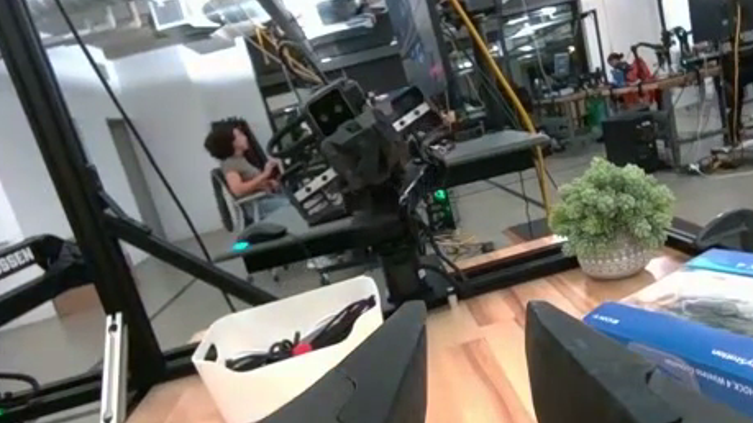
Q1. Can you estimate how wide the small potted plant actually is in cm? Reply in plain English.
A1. Approximately 13.1 centimeters.

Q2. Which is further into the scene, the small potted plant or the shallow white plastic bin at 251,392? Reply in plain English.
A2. The small potted plant is the more distant one.

